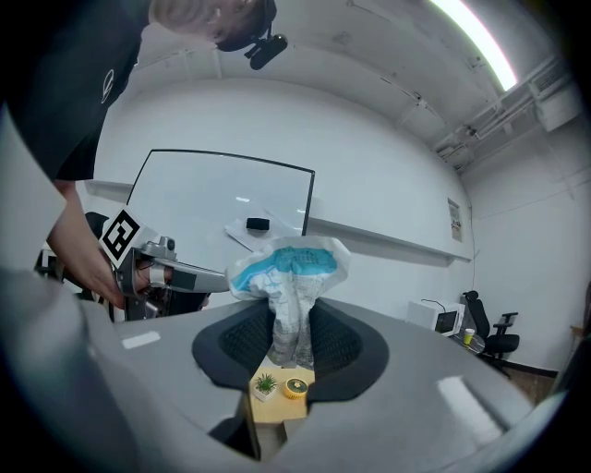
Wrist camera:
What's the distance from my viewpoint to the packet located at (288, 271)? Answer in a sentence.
I'd estimate 9.9 cm.
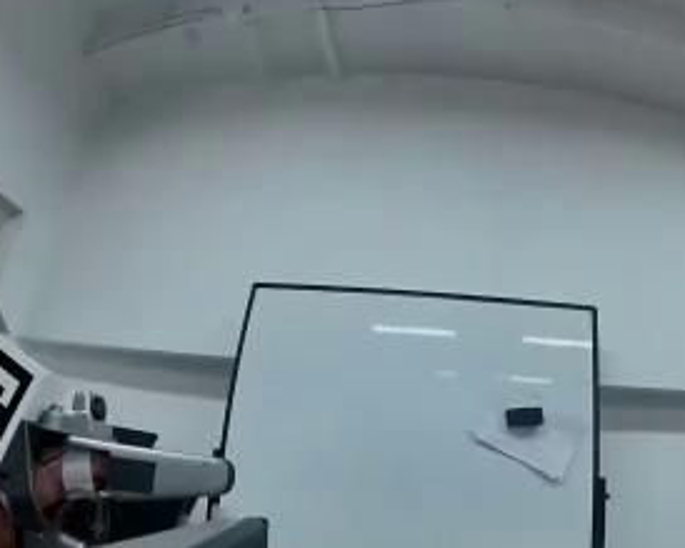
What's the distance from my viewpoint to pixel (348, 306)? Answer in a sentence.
I'd estimate 131.8 cm.
